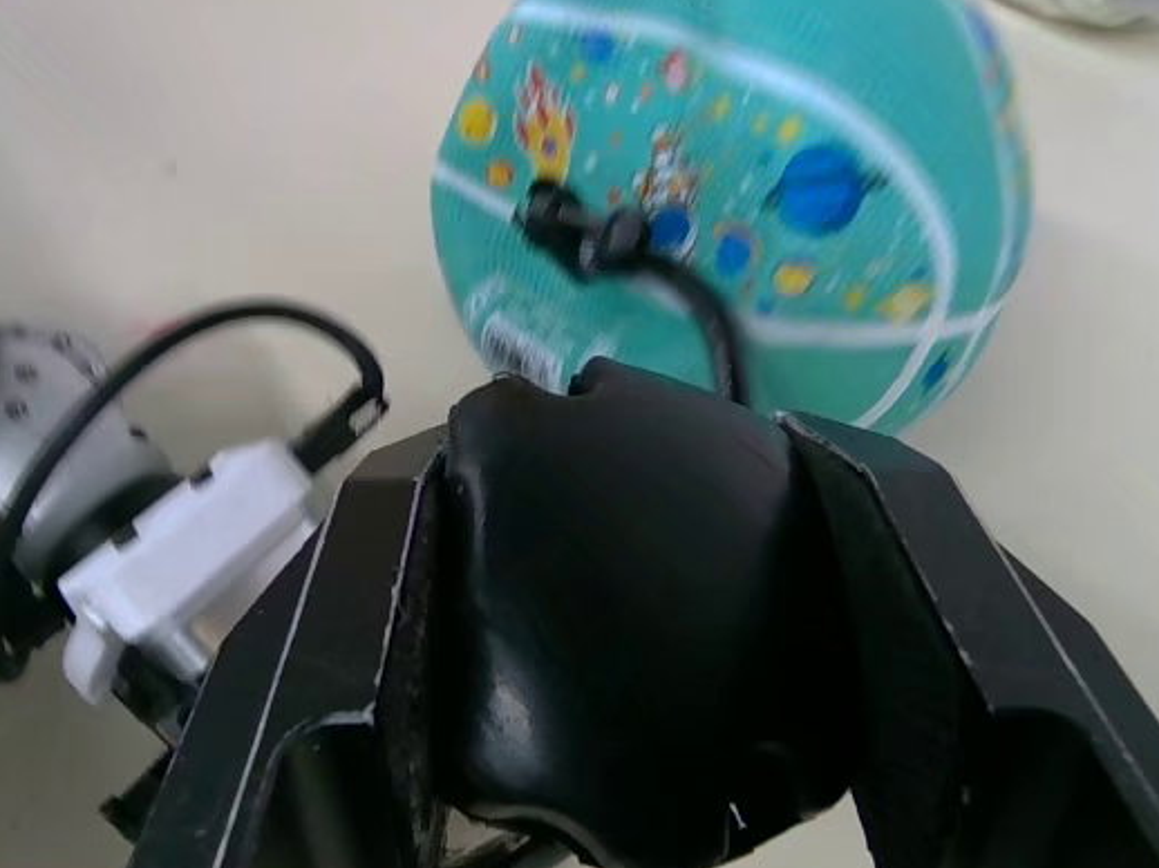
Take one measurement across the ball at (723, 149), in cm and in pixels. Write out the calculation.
Real size ≈ 16.9 cm
Edge pixels: (455, 115), (1029, 188)
Apparent size = sqrt((1029 - 455)^2 + (188 - 115)^2) = 579 px
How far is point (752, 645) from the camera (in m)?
0.07
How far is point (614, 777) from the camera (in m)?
0.07
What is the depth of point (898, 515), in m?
0.07
